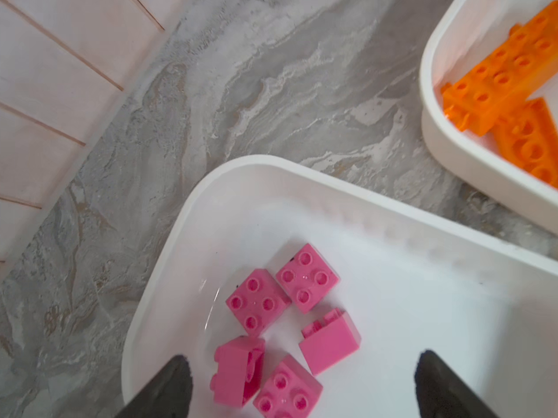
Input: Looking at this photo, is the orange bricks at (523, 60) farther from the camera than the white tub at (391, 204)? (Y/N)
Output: Y
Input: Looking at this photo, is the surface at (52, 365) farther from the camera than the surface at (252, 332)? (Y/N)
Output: Y
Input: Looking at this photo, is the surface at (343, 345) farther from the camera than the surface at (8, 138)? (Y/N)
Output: N
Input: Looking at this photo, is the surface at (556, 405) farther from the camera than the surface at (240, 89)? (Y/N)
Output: N
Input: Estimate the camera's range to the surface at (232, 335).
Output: Around 225 mm.
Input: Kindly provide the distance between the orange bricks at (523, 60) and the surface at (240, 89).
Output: 212 mm
